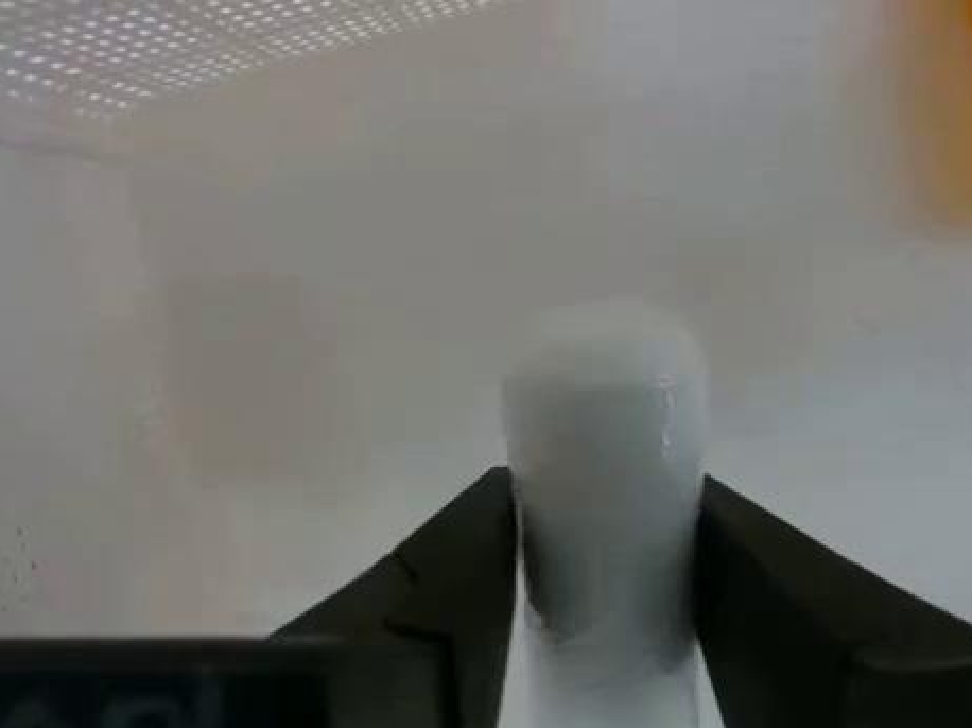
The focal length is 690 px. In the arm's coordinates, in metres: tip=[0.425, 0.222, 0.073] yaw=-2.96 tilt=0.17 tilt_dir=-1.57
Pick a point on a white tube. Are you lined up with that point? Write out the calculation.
White tube: at (603, 468)
Spot straight below the gripper: (609, 507)
Error right in the image ≈ -0.003 m
Error up in the image ≈ 0.013 m
Image right, in the arm's axes = (cos(yaw), sin(yaw)) = (cos(-2.96), sin(-2.96)) = (-0.984, -0.181)
Image up, in the arm's axes = (-sin(yaw), cos(yaw)) = (0.181, -0.984)
Move = error right × image right + error up × image up = -0.003 × (-0.984, -0.181) + 0.013 × (0.181, -0.984) = (0.005, -0.012) m
Goal = tip + move = (0.425, 0.222) + (0.005, -0.012) = (0.430, 0.210) m
Length of the move = √(0.005² + (-0.012)²) = 0.013 m
Lined up (within 0.02 m)? 0.013 < 0.02, so yes
